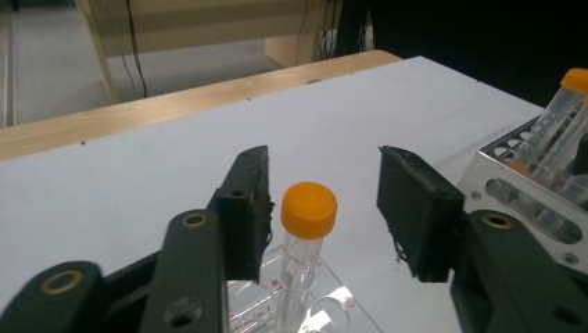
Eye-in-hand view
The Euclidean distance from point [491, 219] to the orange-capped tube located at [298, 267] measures 7.9 centimeters.
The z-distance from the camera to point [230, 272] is 8.2 centimeters.
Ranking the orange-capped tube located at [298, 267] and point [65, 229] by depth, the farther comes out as point [65, 229].
